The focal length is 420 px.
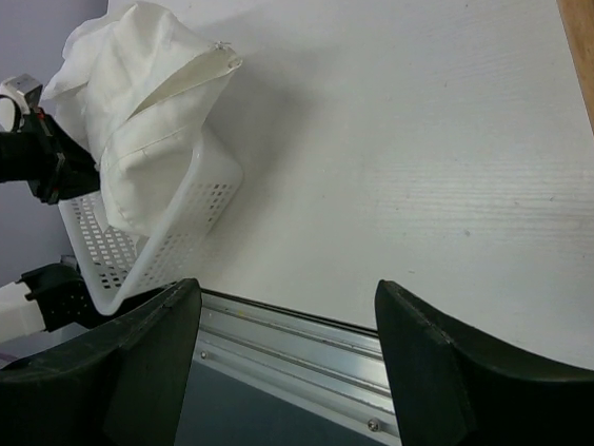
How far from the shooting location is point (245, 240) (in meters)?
0.495

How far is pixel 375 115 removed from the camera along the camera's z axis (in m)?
0.401

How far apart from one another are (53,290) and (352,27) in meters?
0.469

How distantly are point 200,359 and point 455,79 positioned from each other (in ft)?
1.411

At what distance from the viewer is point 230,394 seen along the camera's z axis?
48.6cm

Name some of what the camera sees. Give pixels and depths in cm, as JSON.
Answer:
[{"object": "skirt", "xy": [153, 93], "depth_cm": 40.5}, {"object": "basket", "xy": [179, 220], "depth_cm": 43.6}]

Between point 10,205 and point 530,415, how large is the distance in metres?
0.892

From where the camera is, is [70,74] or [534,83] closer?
[534,83]

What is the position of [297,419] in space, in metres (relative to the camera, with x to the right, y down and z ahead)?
(0.000, 0.201, 0.422)

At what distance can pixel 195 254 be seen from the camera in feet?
1.734

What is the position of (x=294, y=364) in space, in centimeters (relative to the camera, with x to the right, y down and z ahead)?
(-0.3, 14.8, 43.2)

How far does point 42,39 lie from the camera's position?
0.778 metres

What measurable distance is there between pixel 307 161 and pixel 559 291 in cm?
26.1

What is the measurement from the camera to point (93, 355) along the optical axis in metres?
0.077

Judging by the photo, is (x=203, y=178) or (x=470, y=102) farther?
(x=203, y=178)

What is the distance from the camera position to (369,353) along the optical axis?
0.380 m

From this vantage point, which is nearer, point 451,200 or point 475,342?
point 475,342

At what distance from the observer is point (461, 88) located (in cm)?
35.1
